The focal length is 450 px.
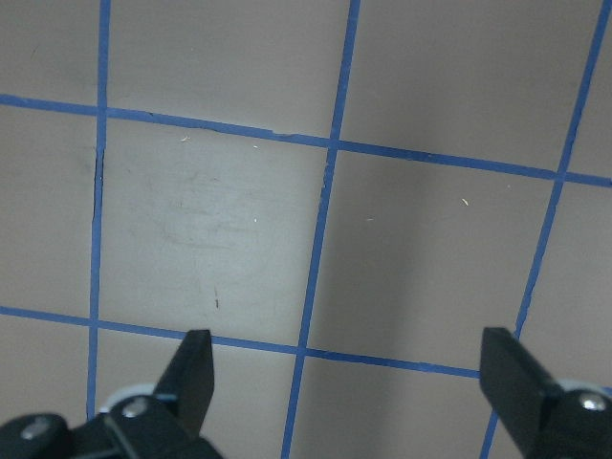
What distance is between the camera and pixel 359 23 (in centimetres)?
43.5

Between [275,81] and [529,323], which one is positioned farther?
[529,323]

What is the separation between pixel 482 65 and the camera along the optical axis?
1.451 ft

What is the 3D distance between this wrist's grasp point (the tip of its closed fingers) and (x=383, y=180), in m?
0.329

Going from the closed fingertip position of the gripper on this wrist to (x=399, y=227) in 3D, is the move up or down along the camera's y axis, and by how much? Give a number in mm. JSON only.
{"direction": "up", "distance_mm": 40}

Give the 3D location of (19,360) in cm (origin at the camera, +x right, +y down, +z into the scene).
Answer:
(-34.7, 15.7, 52.5)

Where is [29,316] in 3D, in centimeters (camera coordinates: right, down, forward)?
(-32.7, 10.1, 51.1)

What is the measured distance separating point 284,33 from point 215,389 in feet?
1.321

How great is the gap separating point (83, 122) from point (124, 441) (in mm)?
449

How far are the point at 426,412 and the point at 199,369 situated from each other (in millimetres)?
475

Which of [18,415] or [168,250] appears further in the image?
[18,415]

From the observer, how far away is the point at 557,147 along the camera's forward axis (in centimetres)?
46.0

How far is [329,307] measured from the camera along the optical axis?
1.654 ft

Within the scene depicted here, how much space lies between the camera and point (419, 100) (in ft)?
1.479

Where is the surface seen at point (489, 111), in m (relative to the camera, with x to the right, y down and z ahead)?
(0.177, -0.118, 0.452)

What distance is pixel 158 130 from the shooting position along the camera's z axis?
0.461 m

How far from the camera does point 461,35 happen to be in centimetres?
43.7

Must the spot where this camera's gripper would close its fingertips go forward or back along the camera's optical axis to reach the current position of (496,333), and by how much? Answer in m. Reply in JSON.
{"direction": "back", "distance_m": 0.023}

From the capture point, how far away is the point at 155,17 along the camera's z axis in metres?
0.436

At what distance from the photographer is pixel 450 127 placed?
1.498 feet

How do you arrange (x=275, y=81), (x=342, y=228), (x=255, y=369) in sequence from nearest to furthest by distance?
(x=275, y=81) → (x=342, y=228) → (x=255, y=369)

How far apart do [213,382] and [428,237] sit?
1.231ft

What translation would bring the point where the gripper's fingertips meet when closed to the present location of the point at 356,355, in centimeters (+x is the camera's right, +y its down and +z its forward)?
(3.7, 10.8, 35.9)

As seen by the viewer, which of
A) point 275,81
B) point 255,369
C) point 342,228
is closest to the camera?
point 275,81

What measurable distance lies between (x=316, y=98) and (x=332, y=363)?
29.8cm

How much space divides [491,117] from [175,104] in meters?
0.321

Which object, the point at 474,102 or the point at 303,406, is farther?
the point at 303,406
